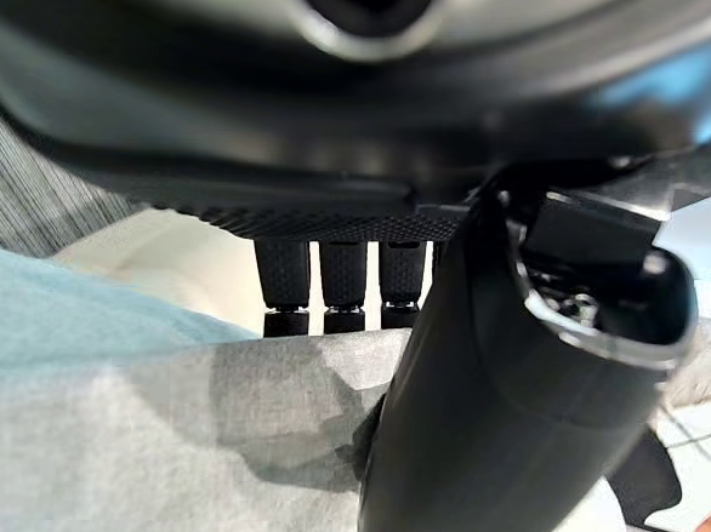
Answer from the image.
range the point at (x=525, y=433) to the point at (x=449, y=194) (centimetres) = 4.6
the point at (x=676, y=154) observed depth (centimetres) = 6.2
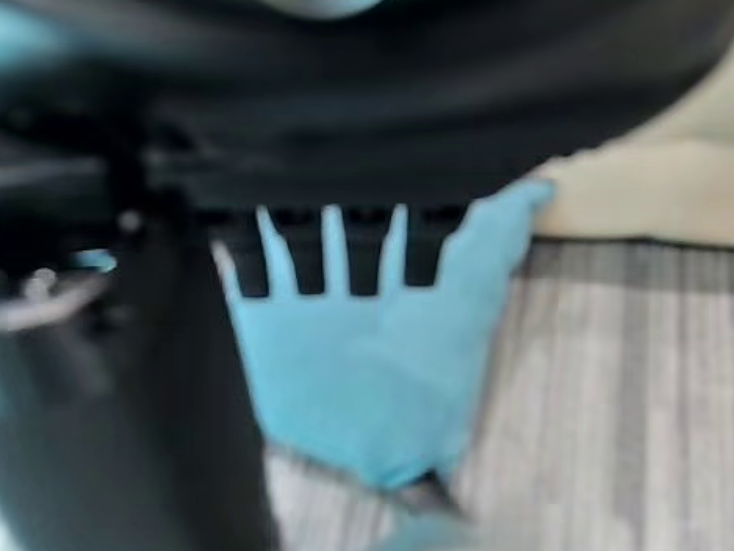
range the point at (x=85, y=395) to the point at (x=454, y=454) (centimetres) = 55.8
the point at (x=628, y=443) observed depth (centimetres) = 57.6
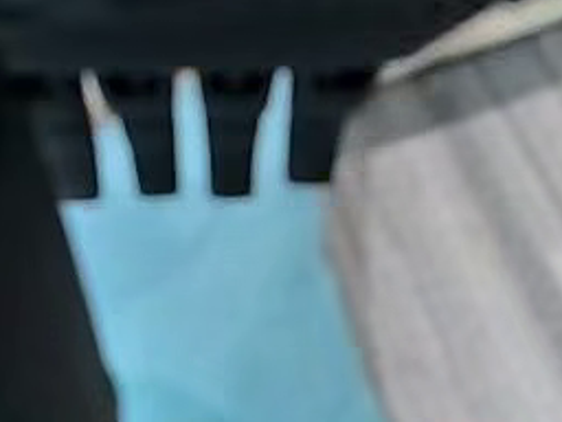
range the point at (x=9, y=368) to the point at (x=75, y=381) (centimetres) = 1.4
the point at (x=558, y=365) observed depth (centimetres) = 62.0
